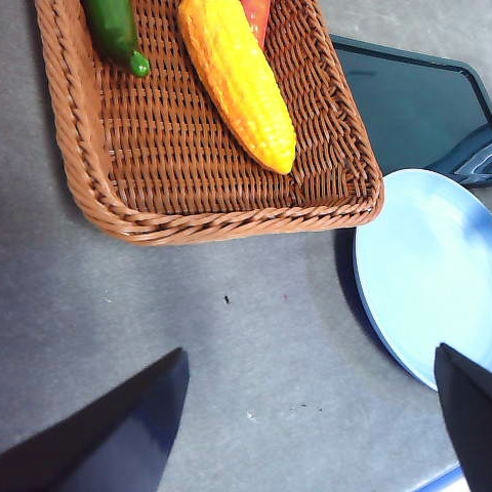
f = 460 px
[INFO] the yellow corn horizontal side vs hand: Left.
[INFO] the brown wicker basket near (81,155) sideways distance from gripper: 11.0cm to the left.
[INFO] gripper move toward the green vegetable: 12.3cm to the left, 9.5cm up, 21.2cm forward.
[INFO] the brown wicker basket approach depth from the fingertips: 11.5cm.
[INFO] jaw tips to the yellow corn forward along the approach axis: 22.0cm.
